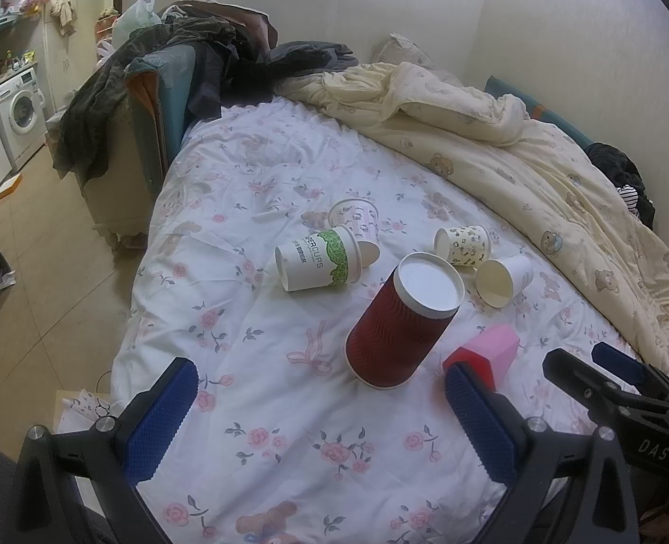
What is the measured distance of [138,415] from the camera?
66 millimetres

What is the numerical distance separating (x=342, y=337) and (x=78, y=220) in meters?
1.41

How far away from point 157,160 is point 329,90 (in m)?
0.49

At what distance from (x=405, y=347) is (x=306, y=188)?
12.99 inches

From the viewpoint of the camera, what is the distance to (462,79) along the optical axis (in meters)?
1.47

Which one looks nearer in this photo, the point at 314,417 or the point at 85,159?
the point at 314,417

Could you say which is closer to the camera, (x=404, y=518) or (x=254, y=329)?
(x=404, y=518)

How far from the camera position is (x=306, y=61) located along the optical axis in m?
0.80

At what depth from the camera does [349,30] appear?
3.885 feet

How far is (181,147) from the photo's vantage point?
481mm

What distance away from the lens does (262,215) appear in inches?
15.52

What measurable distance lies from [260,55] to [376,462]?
1237 mm

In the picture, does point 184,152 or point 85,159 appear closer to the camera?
point 184,152

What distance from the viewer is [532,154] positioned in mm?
664

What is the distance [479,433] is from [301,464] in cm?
18.8

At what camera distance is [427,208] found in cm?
51.6

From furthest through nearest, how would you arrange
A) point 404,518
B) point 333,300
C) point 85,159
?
point 85,159, point 333,300, point 404,518

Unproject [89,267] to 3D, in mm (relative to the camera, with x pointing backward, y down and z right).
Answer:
(-839, -24, -942)

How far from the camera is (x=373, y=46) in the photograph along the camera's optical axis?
128.1 cm

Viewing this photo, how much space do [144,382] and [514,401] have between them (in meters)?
0.40

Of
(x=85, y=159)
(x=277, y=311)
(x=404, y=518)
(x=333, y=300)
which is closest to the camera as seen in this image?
(x=404, y=518)

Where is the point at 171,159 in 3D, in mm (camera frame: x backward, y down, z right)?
(-471, -218, -310)

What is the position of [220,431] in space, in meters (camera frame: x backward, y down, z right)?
(-0.212, 0.138, -0.098)
